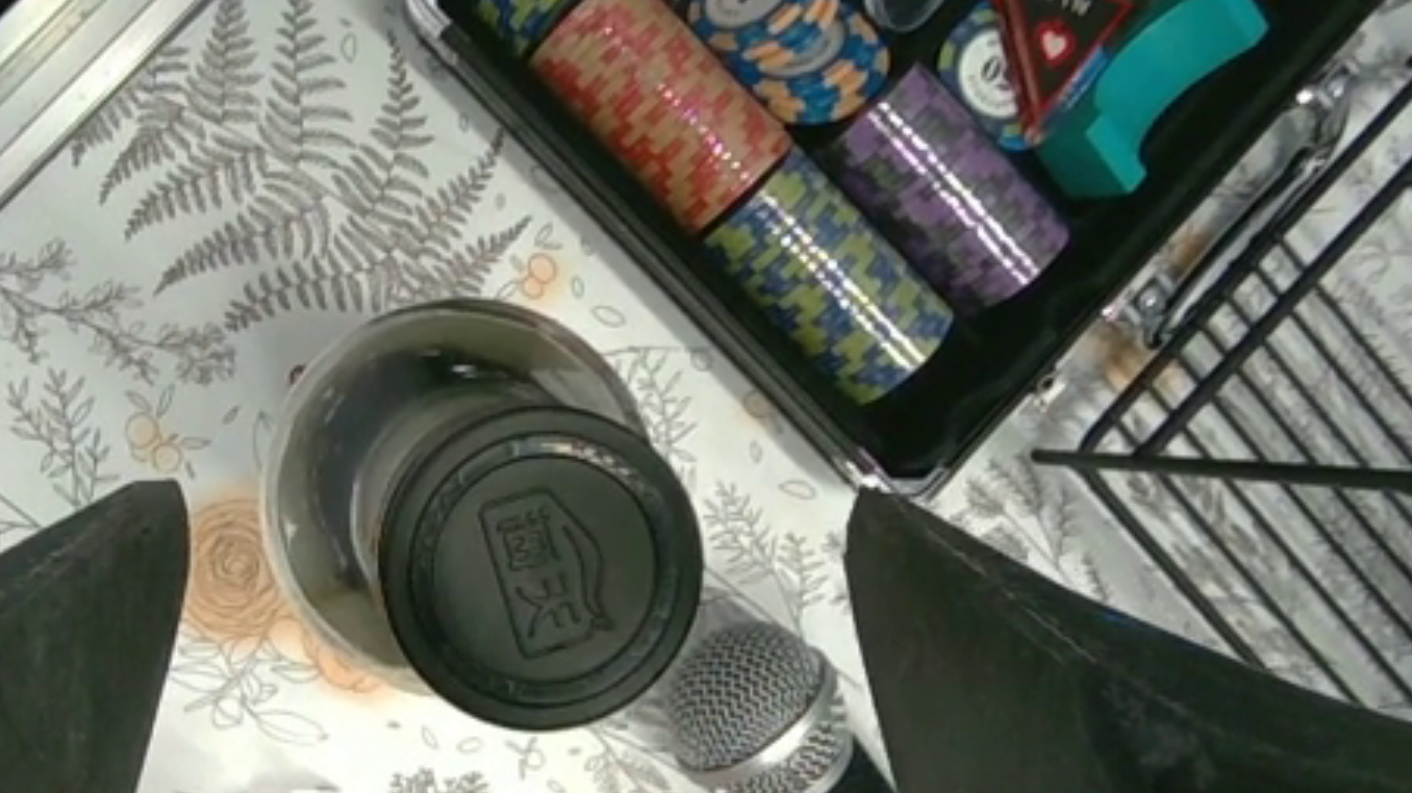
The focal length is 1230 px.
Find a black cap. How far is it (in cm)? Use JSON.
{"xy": [541, 560], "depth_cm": 11.5}
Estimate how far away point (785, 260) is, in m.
0.333
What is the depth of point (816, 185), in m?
0.334
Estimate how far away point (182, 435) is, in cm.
35.1
